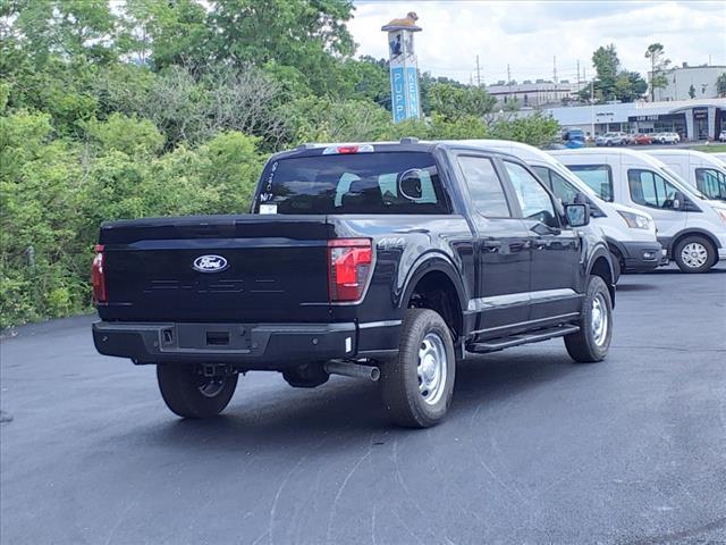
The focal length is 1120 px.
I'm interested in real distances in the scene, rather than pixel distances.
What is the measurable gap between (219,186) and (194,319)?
12.8 m

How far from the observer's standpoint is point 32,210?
1570 centimetres

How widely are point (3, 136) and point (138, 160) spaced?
344cm

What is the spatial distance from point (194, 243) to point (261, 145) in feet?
78.0

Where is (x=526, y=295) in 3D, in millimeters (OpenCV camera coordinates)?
(1345, 191, 9164)

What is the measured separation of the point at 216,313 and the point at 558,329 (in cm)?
366

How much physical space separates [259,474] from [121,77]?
2692 centimetres

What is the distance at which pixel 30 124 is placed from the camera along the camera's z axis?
16.3 m

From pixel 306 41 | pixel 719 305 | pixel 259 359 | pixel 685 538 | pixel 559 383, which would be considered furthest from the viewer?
pixel 306 41

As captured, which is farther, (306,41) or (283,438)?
(306,41)

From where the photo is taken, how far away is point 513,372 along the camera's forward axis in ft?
33.2

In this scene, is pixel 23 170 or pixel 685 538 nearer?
pixel 685 538

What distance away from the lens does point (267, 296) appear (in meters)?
7.10

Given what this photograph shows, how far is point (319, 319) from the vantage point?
6.99 meters

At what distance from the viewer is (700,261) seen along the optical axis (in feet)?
67.6

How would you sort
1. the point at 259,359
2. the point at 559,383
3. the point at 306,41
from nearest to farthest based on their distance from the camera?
the point at 259,359
the point at 559,383
the point at 306,41

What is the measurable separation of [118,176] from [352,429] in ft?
35.3

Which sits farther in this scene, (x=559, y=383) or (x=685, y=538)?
(x=559, y=383)

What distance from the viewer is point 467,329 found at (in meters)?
8.25

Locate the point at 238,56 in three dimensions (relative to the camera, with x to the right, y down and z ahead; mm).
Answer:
(-5083, -8843, 45688)

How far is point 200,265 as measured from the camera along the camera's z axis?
7281mm

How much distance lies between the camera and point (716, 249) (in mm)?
20344

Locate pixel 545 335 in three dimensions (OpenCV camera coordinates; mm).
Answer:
(1526, 528, 9359)
